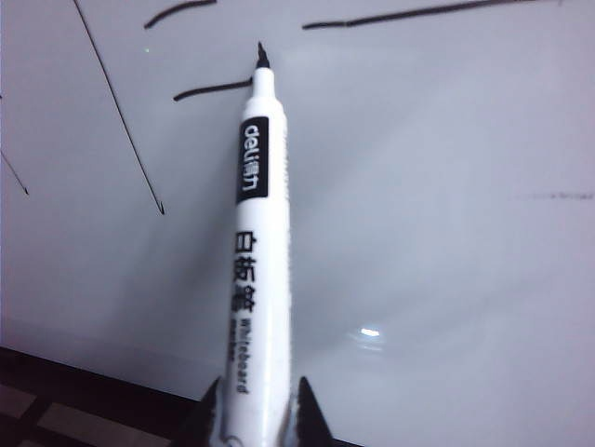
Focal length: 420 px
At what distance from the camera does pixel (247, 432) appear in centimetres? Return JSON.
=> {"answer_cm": 8}
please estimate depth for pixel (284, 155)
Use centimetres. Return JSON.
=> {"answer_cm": 13}
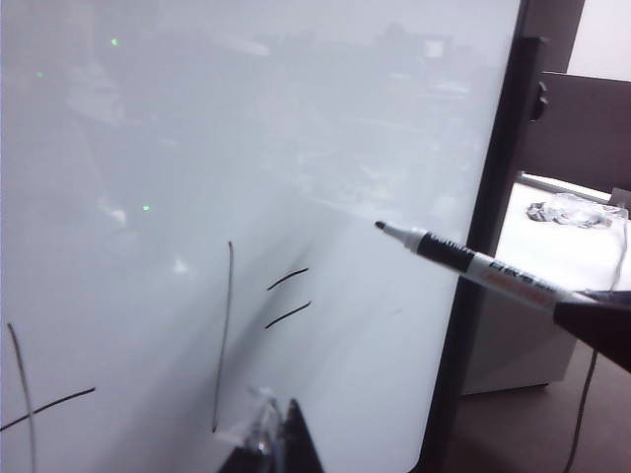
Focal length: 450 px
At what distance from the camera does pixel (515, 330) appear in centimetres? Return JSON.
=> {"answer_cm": 152}
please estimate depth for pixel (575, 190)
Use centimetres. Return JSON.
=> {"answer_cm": 139}
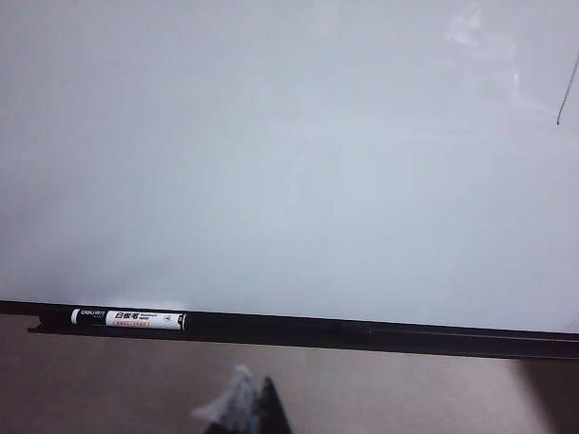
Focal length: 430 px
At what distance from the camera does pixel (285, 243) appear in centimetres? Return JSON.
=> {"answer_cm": 42}
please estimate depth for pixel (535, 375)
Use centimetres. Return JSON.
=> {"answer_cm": 130}
